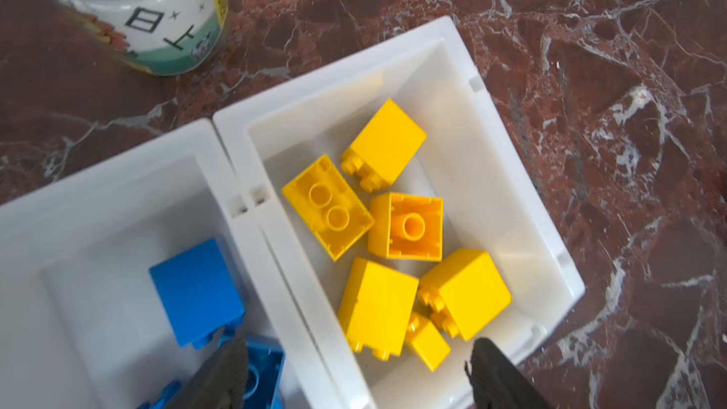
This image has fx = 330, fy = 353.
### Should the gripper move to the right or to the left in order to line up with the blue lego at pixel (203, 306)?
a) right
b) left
b

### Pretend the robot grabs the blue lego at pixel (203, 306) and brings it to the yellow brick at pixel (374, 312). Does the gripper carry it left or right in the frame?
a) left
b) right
b

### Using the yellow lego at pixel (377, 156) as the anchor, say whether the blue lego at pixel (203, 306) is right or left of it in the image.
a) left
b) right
a

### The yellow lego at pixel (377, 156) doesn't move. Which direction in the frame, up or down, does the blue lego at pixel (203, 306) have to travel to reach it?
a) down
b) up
b

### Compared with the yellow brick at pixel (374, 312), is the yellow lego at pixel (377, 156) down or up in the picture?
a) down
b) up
b

